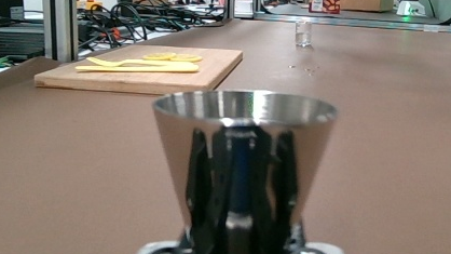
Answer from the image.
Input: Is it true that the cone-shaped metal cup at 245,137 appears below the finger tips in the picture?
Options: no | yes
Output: no
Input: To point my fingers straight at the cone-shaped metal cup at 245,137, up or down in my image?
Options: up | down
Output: up
